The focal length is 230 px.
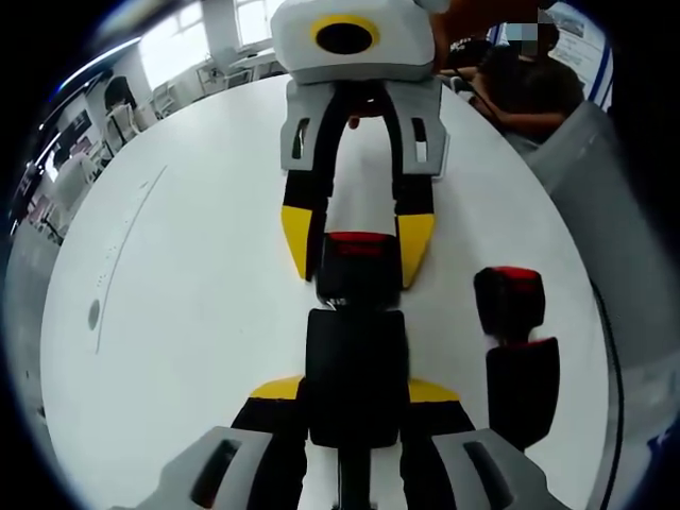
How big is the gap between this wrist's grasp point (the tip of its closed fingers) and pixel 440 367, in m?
0.05

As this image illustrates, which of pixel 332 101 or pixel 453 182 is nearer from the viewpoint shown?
pixel 332 101

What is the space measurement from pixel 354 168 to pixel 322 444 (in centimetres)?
22.3

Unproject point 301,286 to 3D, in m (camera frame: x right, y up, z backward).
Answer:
(-0.034, -0.010, -0.152)

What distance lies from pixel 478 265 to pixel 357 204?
11.1cm

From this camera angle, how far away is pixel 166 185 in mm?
218

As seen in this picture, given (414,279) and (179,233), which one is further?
(179,233)

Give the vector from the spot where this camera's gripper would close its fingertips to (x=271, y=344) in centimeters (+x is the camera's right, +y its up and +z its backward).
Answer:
(-5.5, 1.1, -1.8)

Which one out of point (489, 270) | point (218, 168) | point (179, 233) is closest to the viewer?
point (489, 270)

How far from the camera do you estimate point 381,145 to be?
0.23 meters

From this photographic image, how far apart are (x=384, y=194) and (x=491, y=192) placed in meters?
0.12

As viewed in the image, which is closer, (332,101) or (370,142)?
(332,101)

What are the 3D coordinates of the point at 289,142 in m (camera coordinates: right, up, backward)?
(-0.038, 0.079, -0.118)

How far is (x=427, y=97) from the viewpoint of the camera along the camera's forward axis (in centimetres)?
9.4

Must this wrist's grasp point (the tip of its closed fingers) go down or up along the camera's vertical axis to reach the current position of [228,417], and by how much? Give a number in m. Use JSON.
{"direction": "down", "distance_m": 0.038}

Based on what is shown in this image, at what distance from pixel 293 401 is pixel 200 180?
0.872ft

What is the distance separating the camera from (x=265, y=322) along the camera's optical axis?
0.460ft

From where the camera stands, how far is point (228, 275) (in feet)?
0.51

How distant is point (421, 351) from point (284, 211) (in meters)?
0.12

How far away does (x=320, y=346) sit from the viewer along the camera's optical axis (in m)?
0.10

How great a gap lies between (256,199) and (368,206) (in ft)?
0.34

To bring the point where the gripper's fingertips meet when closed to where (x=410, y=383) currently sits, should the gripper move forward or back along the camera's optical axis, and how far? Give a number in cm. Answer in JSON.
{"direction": "back", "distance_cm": 1.9}

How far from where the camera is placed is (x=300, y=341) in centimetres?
13.5

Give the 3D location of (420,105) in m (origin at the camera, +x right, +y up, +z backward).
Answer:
(0.039, 0.094, -0.098)

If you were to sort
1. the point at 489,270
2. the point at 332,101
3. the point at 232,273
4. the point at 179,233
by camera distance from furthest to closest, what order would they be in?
the point at 179,233 → the point at 232,273 → the point at 489,270 → the point at 332,101

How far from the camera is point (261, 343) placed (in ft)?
0.44

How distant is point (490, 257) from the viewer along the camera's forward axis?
161 mm
